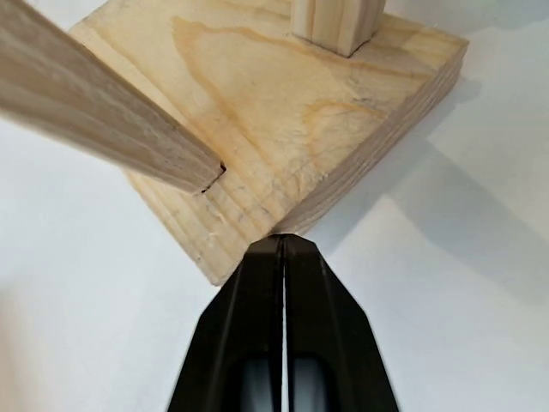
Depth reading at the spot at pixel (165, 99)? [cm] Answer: 12.7 cm
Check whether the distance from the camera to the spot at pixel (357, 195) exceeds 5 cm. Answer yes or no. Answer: Yes
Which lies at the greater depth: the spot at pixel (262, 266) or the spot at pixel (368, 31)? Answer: The spot at pixel (368, 31)
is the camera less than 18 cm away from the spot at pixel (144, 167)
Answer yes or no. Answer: Yes
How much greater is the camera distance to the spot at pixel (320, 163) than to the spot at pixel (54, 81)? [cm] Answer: 4.4 cm
